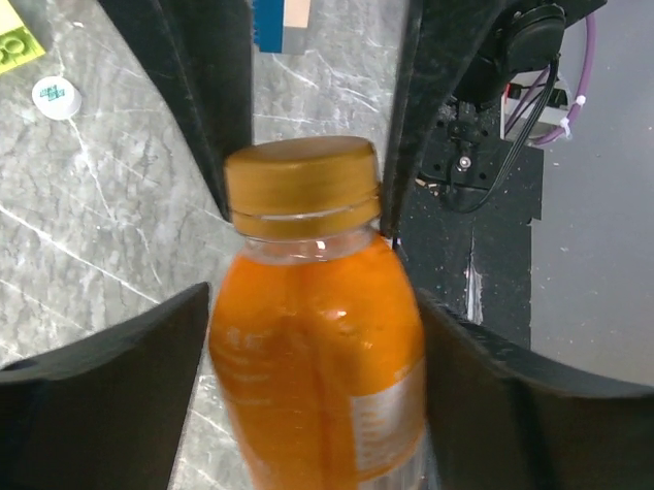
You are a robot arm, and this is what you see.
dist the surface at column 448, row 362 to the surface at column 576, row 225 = 30.8 centimeters
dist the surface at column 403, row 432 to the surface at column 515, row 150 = 26.3 centimeters
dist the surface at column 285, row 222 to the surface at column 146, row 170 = 25.6 centimeters
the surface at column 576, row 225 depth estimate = 34.6 centimeters
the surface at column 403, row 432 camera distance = 10.5 centimeters
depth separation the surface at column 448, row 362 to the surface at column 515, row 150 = 20.2 centimeters
